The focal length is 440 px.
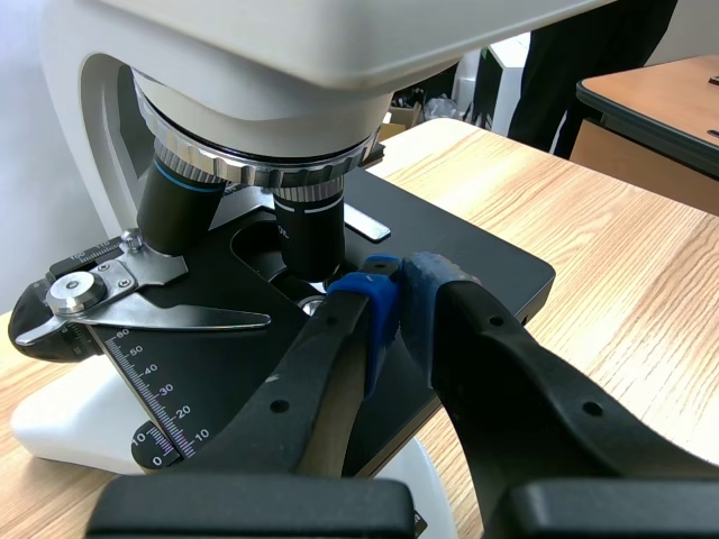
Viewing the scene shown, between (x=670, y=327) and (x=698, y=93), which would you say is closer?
(x=670, y=327)

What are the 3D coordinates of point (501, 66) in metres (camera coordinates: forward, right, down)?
(1.608, 0.507, -0.774)

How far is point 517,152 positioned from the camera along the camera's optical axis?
24.68 inches

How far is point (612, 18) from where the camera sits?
1068mm

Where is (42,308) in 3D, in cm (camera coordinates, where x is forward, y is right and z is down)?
(20.9, -15.3, 1.5)

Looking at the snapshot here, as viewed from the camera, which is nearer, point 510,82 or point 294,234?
point 294,234

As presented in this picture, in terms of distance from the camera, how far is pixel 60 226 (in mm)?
1252

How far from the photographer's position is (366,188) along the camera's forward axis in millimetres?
208

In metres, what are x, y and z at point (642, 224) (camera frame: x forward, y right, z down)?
(0.501, 0.319, -0.061)

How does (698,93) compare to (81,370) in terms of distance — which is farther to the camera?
(698,93)

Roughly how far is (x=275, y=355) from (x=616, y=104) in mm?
866

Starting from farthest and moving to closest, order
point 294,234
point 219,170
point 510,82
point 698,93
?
point 510,82 > point 698,93 > point 294,234 > point 219,170

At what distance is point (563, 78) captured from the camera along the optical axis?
1.175m

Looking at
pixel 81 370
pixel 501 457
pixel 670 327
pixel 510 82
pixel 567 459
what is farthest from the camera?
pixel 510 82

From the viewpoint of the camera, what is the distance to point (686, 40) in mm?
1533

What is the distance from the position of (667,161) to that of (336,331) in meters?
0.878

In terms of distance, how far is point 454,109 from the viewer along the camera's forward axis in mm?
2118

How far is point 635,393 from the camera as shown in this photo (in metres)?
0.339

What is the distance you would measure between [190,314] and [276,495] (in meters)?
0.112

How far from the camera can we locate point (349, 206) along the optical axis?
0.632 ft

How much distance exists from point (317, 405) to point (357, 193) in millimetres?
145

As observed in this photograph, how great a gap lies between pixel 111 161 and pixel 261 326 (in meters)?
0.100

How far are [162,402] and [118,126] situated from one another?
110mm
